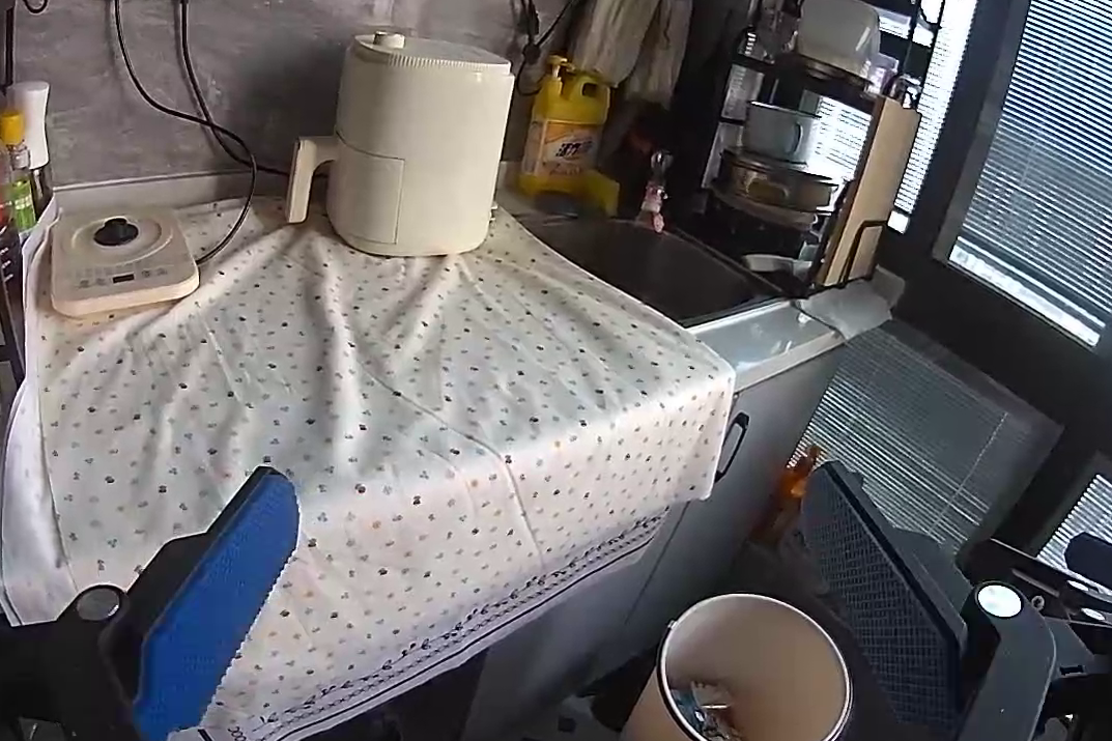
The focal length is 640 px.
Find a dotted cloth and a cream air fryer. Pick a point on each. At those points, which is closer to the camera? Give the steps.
Dotted cloth: pixel (362, 397), depth ≈ 54.2 cm
Cream air fryer: pixel (410, 144), depth ≈ 71.5 cm
Compare the depths: 54.2 < 71.5
Closer: dotted cloth
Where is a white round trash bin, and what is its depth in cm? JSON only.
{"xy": [738, 699], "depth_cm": 73.8}
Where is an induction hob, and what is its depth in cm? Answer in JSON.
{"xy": [119, 262], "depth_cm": 59.0}
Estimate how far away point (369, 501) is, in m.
0.443
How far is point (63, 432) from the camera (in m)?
0.397
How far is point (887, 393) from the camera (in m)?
1.069
